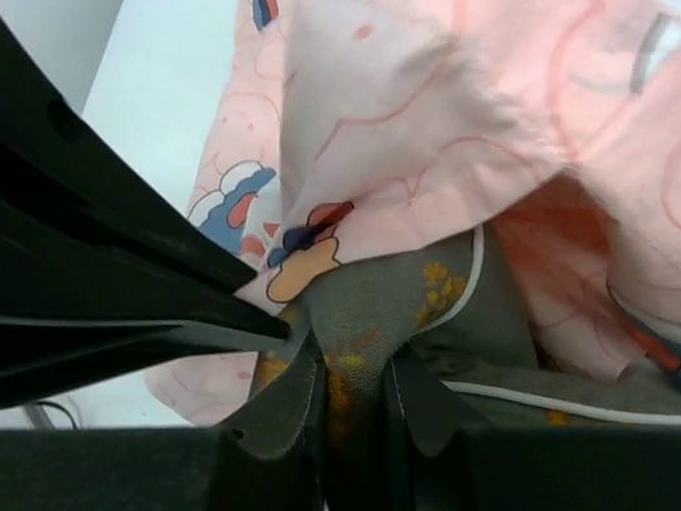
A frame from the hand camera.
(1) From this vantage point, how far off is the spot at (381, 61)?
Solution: around 10.6 centimetres
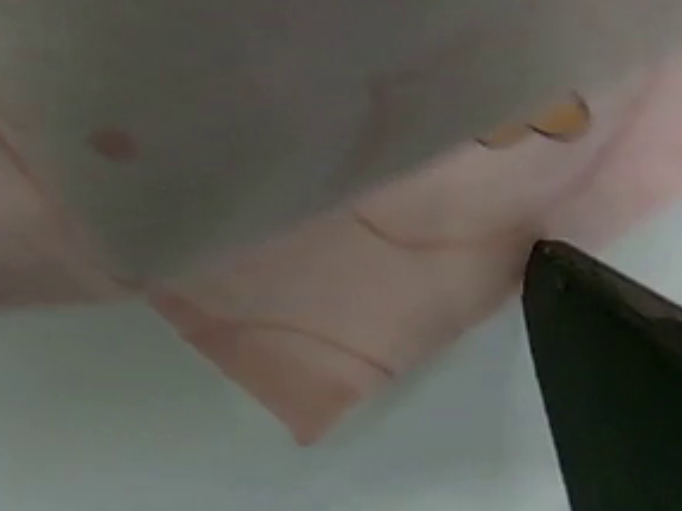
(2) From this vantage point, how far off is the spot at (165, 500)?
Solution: around 17.8 centimetres
